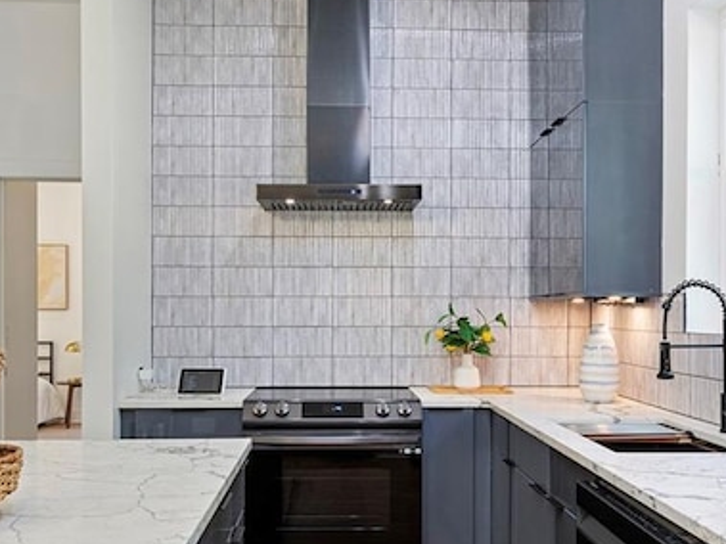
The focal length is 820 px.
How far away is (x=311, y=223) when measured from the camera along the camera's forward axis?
13.5 ft

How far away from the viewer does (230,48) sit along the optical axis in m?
4.12

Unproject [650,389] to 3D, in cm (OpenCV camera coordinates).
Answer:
(117, 48, 331)

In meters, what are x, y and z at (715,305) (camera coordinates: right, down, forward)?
(1.27, 0.12, 2.92)

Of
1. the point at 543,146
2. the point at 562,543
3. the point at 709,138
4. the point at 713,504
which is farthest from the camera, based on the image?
the point at 543,146

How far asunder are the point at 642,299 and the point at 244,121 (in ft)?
6.83

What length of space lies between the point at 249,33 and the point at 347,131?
0.77 metres

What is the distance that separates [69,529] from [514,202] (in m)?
3.19

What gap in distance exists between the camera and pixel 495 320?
13.4ft

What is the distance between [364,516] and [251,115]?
202 cm

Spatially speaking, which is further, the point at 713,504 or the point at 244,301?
the point at 244,301

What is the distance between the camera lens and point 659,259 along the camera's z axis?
10.6 ft

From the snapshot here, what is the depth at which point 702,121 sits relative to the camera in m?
3.05

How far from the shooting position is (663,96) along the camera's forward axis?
326 centimetres

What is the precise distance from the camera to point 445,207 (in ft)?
13.6

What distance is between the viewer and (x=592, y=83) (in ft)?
10.6

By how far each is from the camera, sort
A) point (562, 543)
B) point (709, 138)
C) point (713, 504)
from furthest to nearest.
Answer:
1. point (709, 138)
2. point (562, 543)
3. point (713, 504)

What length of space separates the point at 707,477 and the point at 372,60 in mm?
2884

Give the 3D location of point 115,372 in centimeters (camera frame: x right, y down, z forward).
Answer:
(-103, 42, 338)

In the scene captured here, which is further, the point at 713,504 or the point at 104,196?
the point at 104,196

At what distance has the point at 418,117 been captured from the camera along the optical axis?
4162 mm

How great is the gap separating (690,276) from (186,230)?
2358 millimetres

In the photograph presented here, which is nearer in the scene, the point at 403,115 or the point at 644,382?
the point at 644,382
